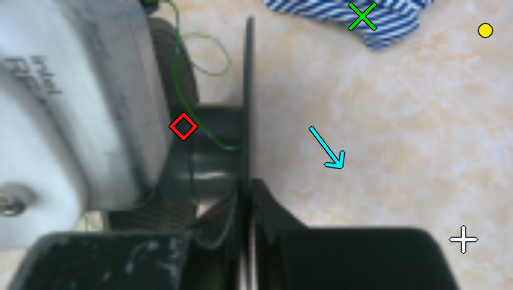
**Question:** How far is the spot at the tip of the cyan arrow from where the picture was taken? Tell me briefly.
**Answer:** Maybe 0.303m.

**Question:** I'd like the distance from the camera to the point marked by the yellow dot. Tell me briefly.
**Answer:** The depth is 0.310m.

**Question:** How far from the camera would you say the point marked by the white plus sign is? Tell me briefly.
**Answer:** It's about 0.285m away.

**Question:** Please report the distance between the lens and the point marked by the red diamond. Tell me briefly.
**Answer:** It's about 0.190m away.

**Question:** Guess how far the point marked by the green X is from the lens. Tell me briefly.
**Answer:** 0.287m from the camera.

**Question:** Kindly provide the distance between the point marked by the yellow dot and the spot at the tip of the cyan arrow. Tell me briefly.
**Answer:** ~0.241m

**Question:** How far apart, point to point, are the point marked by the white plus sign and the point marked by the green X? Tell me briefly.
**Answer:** Close to 0.270m.

